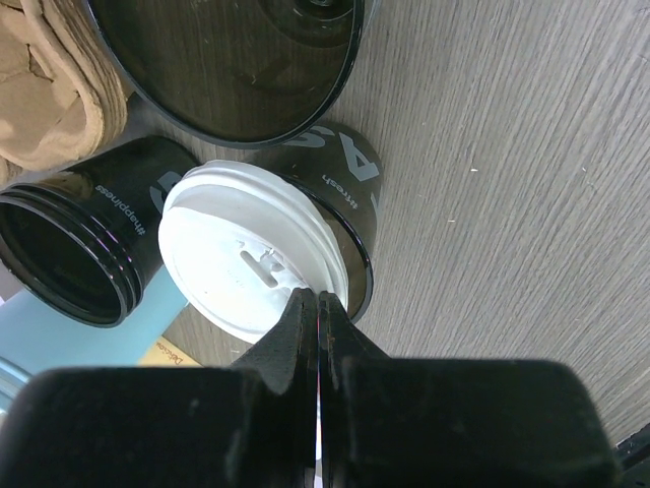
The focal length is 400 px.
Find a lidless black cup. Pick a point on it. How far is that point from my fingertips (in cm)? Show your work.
Where the fingertips would meet: pixel (316, 295), depth ≈ 14.9 cm
Lidless black cup: pixel (79, 228), depth ≈ 18.4 cm
Forward = object depth - fingertip depth = 18.4 - 14.9 = 3.5 cm
Right of the fingertips ≈ -11.1 cm
Down from the fingertips ≈ -2.7 cm
Straight-line distance = √(forward² + right² + down²) = √(3.5² + (-11.1)² + (-2.7)²) = 11.9 cm
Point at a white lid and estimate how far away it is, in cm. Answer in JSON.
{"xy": [245, 239], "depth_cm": 14.4}
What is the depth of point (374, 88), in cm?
20.1
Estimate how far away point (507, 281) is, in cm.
24.5
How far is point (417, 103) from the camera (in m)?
0.198
